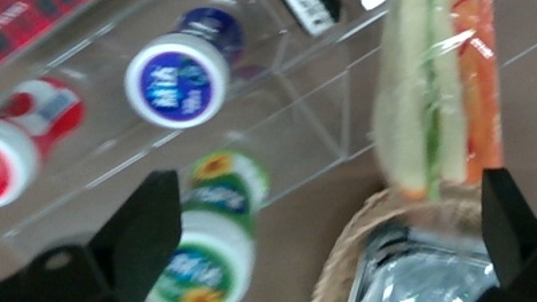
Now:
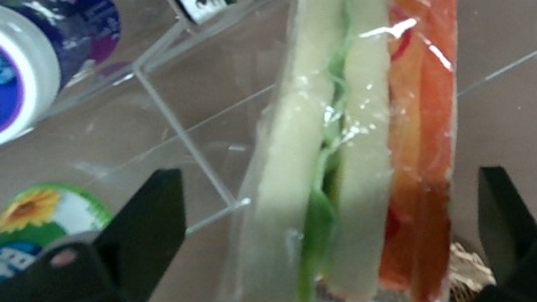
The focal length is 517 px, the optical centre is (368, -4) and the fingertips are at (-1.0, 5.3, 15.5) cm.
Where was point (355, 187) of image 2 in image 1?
[448, 127]
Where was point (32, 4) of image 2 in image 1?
[194, 30]
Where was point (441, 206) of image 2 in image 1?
[494, 137]
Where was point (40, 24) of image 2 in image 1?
[214, 45]
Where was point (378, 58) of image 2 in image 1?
[452, 55]
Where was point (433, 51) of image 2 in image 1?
[483, 49]
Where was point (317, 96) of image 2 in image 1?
[421, 79]
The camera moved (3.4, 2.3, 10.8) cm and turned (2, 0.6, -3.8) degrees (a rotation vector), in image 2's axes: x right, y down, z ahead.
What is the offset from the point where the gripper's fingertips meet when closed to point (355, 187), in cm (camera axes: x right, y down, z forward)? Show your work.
In image 1: (448, 127)
Lens distortion: small
With the camera's turn undone = (448, 127) rotated by (-2, -0.6, 3.8) degrees = (434, 151)
Parallax in x = 434 − 355 = 79 px
Pixels from centre = 434 − 368 = 66 px
Depth = (focal length × move right − pixels from centre × move ahead) / parallax = (517 × 3.4 − 66 × 10.8) / 79 = (1757.8 − 712.8) / 79 = 1045 / 79 = 13.2 cm
Right of the camera = (x − centre x) × depth / focal length = (355 − 368) × 13.2 / 517 = -0.3 cm
Down from the camera = (y − centre y) × depth / focal length = (187 − (-4)) × 13.2 / 517 = 4.9 cm
Offset = (right, down, depth) − fingertips = (-0.3, 4.9, 13.2) − (-1.0, 5.3, 15.5) = (0.7, -0.4, -2.3) cm
Would the fingertips close on that exact spot? yes
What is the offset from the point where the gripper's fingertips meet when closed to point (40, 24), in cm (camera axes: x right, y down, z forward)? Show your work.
In image 1: (214, 45)
Lens distortion: small
With the camera's turn undone = (214, 45) rotated by (-2, -0.6, 3.8) degrees = (204, 53)
Parallax in x = 204 − 40 = 164 px
Pixels from centre = 204 − 368 = -164 px
Depth = (focal length × move right − pixels from centre × move ahead) / parallax = (517 × 3.4 − (-164) × 10.8) / 164 = (1757.8 − (-1771.2)) / 164 = 3529 / 164 = 21.5 cm
Right of the camera ≈ -13.8 cm
Down from the camera ≈ 1.2 cm
Offset = (right, down, depth) − fingertips = (-13.8, 1.2, 21.5) − (-1.0, 5.3, 15.5) = (-12.8, -4.1, 6.0) cm
Would the fingertips close on that exact spot? no
